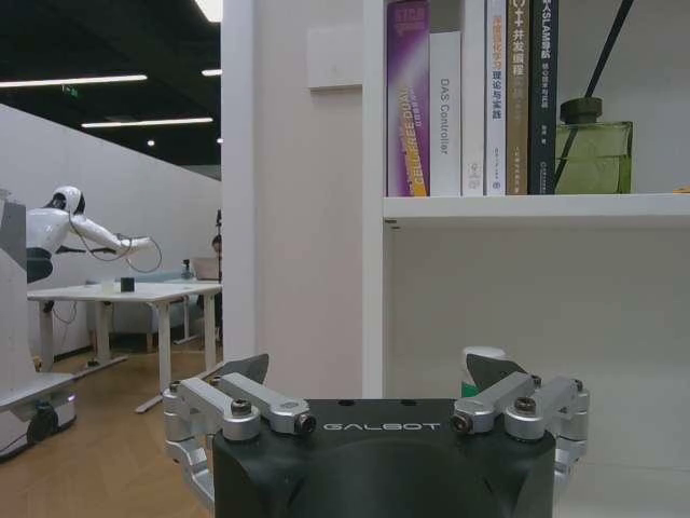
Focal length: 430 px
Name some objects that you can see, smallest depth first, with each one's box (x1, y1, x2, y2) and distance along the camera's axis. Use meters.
black book: [528, 0, 558, 194], 0.397 m
brown book: [506, 0, 530, 195], 0.403 m
white book: [460, 0, 486, 196], 0.405 m
white book: [485, 0, 507, 196], 0.407 m
white book: [430, 31, 461, 196], 0.420 m
purple book: [387, 1, 430, 196], 0.421 m
green glass bottle: [555, 97, 633, 194], 0.446 m
white wall box: [306, 25, 362, 91], 0.619 m
small black box: [121, 277, 135, 292], 2.924 m
laptop: [192, 258, 219, 281], 4.347 m

